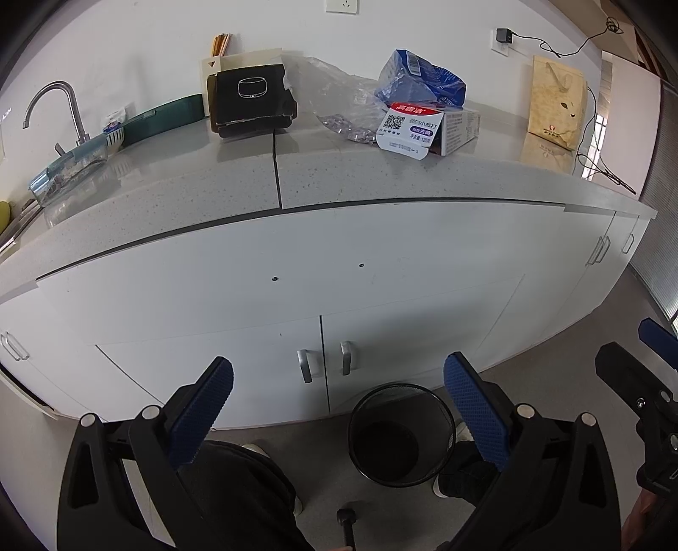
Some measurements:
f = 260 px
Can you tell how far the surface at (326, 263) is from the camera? 27.2 centimetres
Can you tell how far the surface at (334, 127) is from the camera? 21.2 centimetres
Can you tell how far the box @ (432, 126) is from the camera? 16.2 centimetres
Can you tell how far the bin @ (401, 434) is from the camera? 70.2 centimetres
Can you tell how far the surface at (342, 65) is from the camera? 55.4 centimetres
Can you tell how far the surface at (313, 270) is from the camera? 27.5 centimetres
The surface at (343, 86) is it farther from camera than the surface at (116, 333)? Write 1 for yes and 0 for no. 0
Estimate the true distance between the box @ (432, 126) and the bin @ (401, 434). 81.3 centimetres
